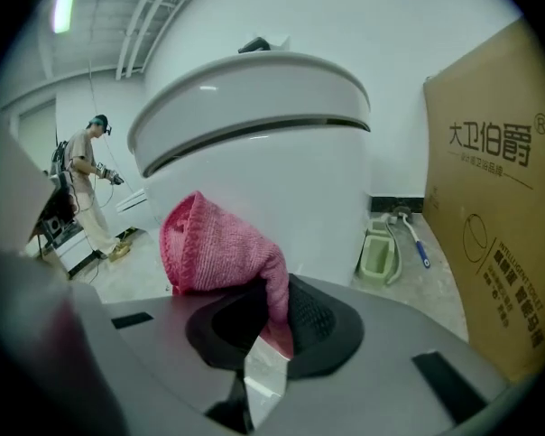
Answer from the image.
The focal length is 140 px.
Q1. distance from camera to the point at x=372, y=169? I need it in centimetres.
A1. 56.5cm

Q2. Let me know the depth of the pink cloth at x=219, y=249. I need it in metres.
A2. 0.081m

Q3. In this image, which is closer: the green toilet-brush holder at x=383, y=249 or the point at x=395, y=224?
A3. the green toilet-brush holder at x=383, y=249

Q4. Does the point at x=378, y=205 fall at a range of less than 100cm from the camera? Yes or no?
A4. yes

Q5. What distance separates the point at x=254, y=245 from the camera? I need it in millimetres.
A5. 93mm

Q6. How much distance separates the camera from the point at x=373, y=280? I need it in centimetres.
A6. 35.4cm

